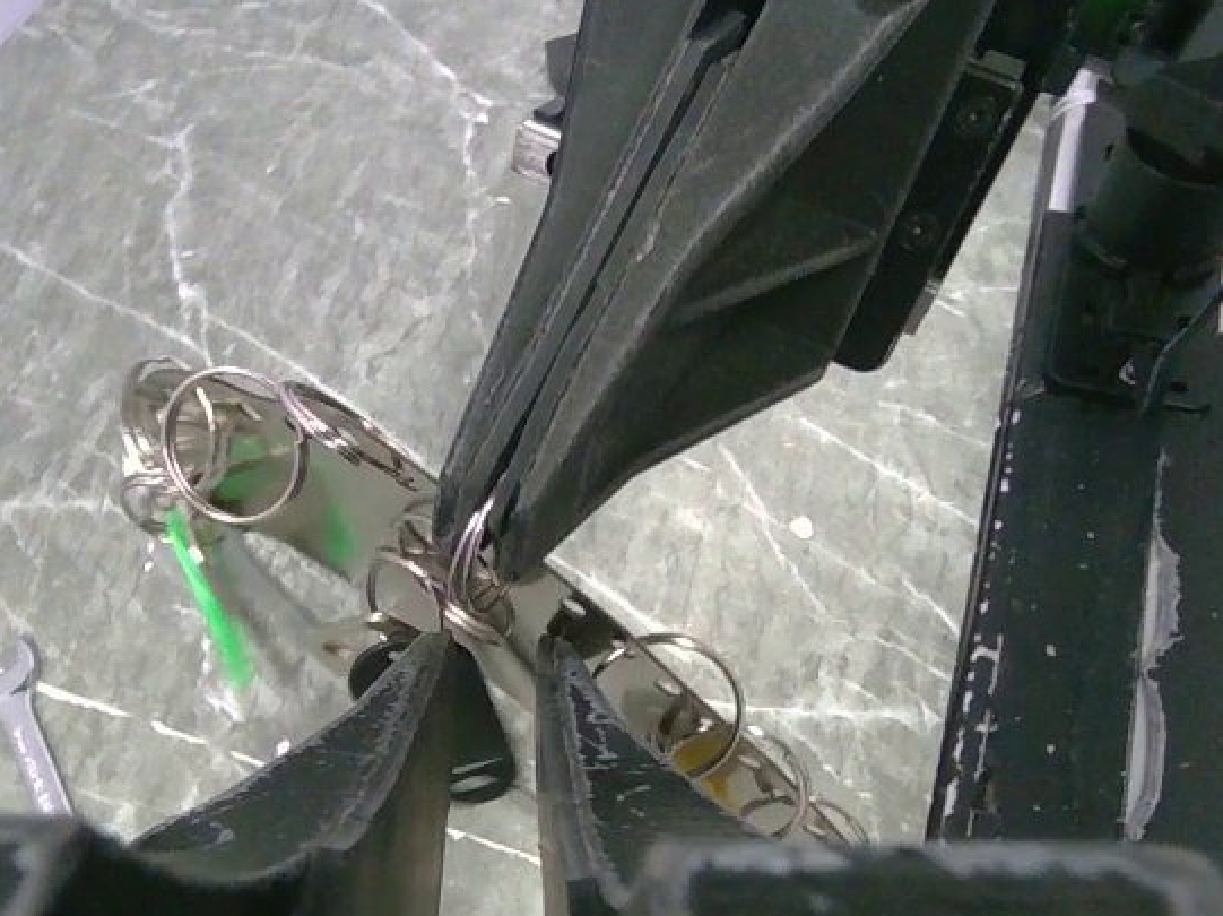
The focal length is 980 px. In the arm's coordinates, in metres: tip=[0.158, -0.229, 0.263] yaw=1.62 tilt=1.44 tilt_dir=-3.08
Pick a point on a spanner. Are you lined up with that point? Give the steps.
Spanner: pixel (1, 686)
Where the gripper would land, going straight down: (495, 654)
Offset right in the picture ≈ -0.270 m
Offset up in the picture ≈ 0.108 m (as if seen from straight overhead; perspective puts the point's pixel below the landing spot)
Picture right, in the arm's axes = (cos(yaw), sin(yaw)) = (cos(1.62), sin(1.62)) = (-0.049, 0.999)
Picture up, in the arm's axes = (-sin(yaw), cos(yaw)) = (-0.999, -0.049)
Move = offset right × picture right + offset up × picture up = -0.270 × (-0.049, 0.999) + 0.108 × (-0.999, -0.049) = (-0.095, -0.275) m
New position = tip + move = (0.158, -0.229) + (-0.095, -0.275) = (0.063, -0.504) m
Length of the move = √((-0.095)² + (-0.275)²) = 0.291 m
Lined up (within 0.02 m)? 0.291 ≥ 0.02, so no
